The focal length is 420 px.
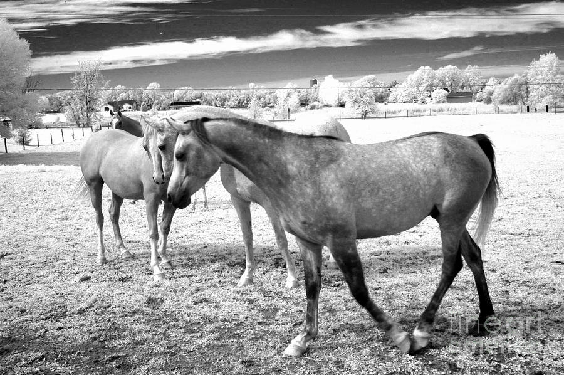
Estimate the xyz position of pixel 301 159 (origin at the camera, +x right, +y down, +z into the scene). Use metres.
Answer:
(0.14, -0.20, 3.03)

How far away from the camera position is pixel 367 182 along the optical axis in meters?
3.01

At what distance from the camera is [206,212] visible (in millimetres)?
8945

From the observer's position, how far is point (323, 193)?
2934mm

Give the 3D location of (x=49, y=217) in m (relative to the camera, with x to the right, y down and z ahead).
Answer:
(-4.81, 0.62, 8.72)

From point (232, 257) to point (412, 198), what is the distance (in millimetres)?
3483

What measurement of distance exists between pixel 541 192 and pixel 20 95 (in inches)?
1078

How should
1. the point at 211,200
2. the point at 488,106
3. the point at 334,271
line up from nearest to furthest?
the point at 334,271 < the point at 211,200 < the point at 488,106

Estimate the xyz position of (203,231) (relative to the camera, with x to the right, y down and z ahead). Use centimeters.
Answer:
(-140, 78, 746)

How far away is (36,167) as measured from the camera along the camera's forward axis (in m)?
17.4

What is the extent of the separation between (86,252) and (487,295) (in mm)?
5503

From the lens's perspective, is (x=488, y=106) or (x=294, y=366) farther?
(x=488, y=106)

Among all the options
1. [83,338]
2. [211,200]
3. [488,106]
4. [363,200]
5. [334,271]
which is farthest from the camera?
[488,106]

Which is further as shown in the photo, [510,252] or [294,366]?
[510,252]

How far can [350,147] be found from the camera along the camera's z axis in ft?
10.4

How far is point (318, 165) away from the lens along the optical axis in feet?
9.91

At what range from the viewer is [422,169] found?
3.09 meters

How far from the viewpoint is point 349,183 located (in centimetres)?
298

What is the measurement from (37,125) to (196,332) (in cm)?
4322

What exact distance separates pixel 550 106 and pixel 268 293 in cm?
5422

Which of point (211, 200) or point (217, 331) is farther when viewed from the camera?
point (211, 200)

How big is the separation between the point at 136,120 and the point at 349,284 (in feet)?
19.2

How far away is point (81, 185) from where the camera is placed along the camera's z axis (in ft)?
23.3
